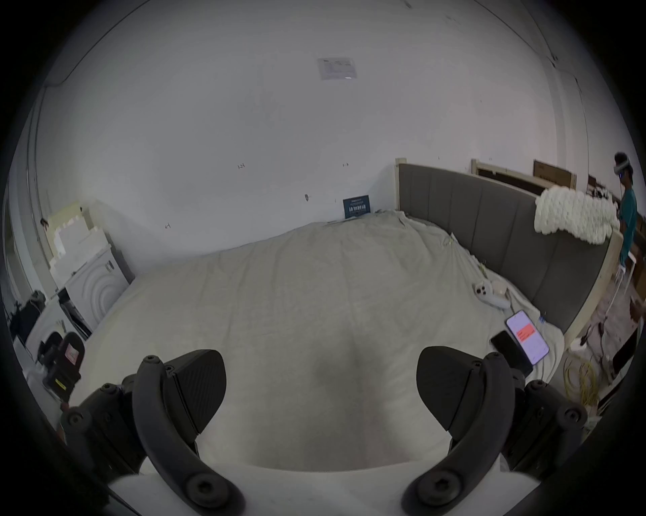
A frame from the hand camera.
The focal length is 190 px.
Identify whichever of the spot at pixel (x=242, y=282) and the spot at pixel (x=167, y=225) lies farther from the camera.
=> spot at pixel (x=167, y=225)
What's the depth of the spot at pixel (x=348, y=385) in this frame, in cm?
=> 35.2
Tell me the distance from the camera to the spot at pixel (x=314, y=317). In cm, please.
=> 53.2
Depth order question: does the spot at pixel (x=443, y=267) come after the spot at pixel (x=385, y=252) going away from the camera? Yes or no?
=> No.
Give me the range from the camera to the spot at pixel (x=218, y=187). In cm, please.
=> 99.0
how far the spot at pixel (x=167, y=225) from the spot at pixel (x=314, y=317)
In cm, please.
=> 121.2
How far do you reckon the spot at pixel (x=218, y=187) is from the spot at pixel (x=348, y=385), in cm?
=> 117.0
